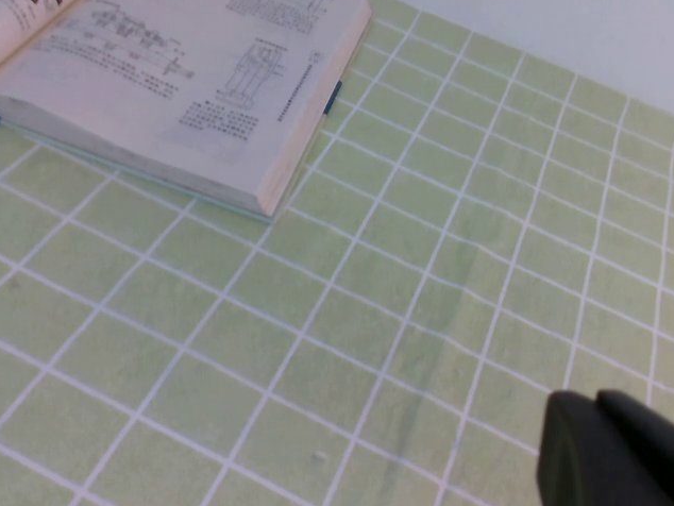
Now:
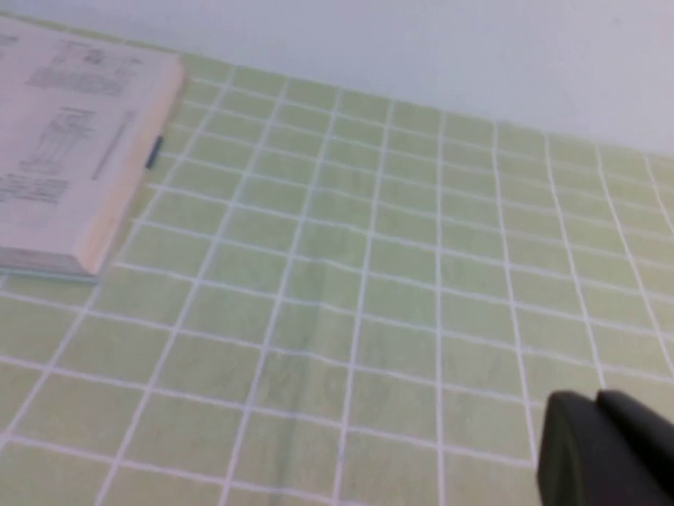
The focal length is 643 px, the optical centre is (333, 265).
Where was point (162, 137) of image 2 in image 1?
[341, 82]
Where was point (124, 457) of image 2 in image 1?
[274, 391]
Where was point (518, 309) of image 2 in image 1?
[660, 339]
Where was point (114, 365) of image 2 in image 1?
[273, 306]
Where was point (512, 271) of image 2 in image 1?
[664, 295]
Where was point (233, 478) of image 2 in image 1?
[359, 436]
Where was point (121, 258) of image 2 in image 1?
[293, 203]
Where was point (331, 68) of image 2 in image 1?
[521, 31]
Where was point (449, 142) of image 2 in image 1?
[627, 136]
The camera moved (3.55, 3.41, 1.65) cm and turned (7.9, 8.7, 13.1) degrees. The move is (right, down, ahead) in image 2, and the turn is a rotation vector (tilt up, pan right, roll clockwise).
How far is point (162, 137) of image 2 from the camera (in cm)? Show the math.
In image 1: (341, 82)
Lens distortion: small
With the camera's turn undone = (341, 82) rotated by (-7.9, -8.7, -13.1) degrees = (213, 186)
Parallax in x = 213 - 162 = 51 px
Pixels from centre = 213 - 333 = -120 px
Depth = (focal length * move right - pixels from centre * move ahead) / parallax = (643 * 3.55 - (-120) * 1.65) / 51 = (2282.65 - (-198)) / 51 = 2480.65 / 51 = 48.6 cm
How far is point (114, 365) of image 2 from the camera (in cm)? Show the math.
In image 1: (273, 306)
Lens distortion: small
With the camera's turn undone = (273, 306) rotated by (-7.9, -8.7, -13.1) degrees = (193, 423)
Parallax in x = 193 - 114 = 79 px
Pixels from centre = 193 - 333 = -140 px
Depth = (focal length * move right - pixels from centre * move ahead) / parallax = (643 * 3.55 - (-140) * 1.65) / 79 = (2282.65 - (-231)) / 79 = 2513.65 / 79 = 31.8 cm
